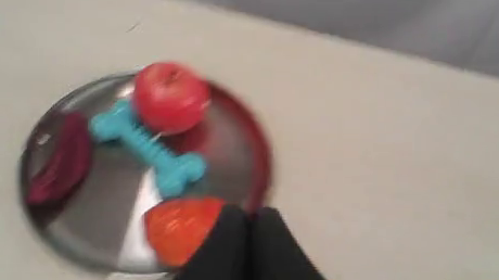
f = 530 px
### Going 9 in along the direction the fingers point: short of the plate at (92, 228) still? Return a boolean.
true

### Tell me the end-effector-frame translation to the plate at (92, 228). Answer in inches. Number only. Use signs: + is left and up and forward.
(+5.5, -8.5, +13.9)

